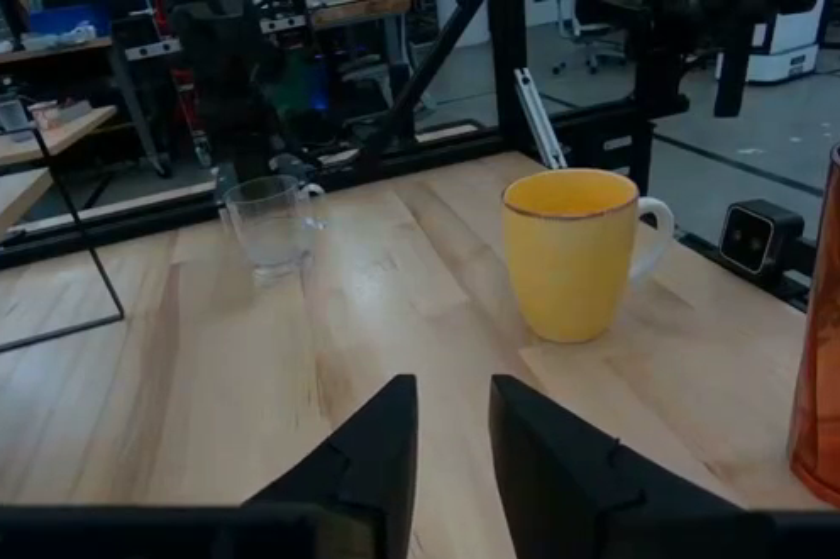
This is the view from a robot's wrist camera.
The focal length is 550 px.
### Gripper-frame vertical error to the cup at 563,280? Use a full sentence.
The gripper's vertical error to the cup at 563,280, expressed in its own frame, is 4.8 cm down.

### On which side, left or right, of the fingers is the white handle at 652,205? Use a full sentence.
For alignment with the white handle at 652,205, the direction of travel is right.

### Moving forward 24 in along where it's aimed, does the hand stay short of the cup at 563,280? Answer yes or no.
no

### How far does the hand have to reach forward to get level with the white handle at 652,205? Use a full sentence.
In the pointing direction, the distance still to close between the jaws and the white handle at 652,205 is 29.2 cm.

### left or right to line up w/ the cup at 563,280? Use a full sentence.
The cup at 563,280 is positioned to the gripper's right.

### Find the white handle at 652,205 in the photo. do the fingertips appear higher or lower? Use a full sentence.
The fingertips are lower in the photo.

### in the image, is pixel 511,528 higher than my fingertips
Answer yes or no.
No.

